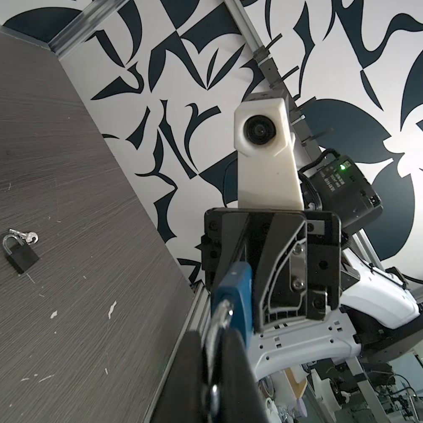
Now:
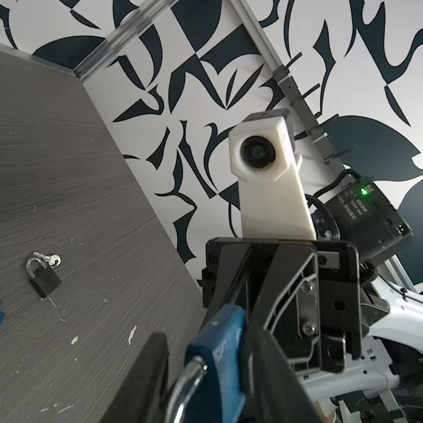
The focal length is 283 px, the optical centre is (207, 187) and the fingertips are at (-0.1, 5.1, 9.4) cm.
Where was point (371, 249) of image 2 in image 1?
[346, 219]
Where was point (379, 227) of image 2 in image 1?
[354, 198]
